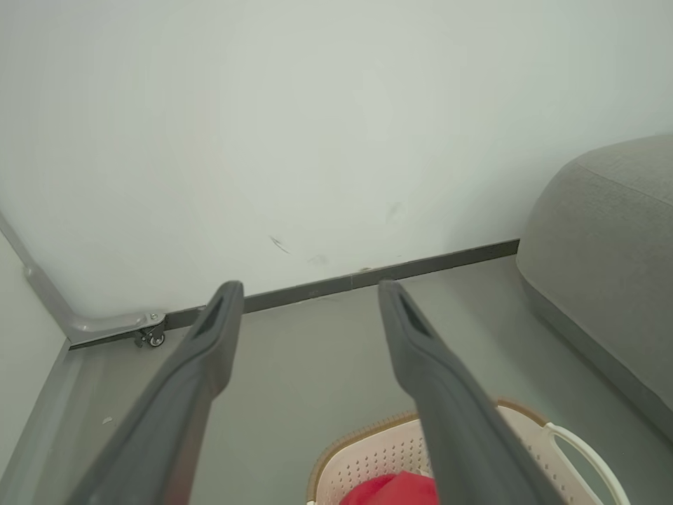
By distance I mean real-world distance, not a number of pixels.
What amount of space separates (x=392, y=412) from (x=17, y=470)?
2.088 feet

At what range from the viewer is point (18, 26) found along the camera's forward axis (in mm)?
456

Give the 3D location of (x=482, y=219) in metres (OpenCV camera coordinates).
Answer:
(0.359, -0.080, 0.864)

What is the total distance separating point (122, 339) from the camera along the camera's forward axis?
788mm

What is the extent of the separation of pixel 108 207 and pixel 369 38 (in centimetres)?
57.4

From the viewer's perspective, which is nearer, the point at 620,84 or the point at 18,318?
the point at 18,318

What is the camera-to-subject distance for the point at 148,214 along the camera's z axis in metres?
0.661

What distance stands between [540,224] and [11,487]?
99.3cm

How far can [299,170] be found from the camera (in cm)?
68.2

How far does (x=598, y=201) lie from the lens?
1.691ft

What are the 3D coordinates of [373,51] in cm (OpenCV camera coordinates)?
(6.4, -35.0, 58.9)

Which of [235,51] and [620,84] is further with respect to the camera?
[620,84]

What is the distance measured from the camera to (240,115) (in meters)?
0.601

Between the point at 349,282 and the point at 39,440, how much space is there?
69.4 cm

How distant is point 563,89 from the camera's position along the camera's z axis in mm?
701

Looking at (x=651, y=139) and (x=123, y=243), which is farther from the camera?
(x=123, y=243)

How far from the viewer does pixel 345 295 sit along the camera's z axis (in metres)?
0.858

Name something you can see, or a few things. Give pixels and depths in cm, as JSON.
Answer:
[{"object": "basket", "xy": [374, 449], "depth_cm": 43.6}]
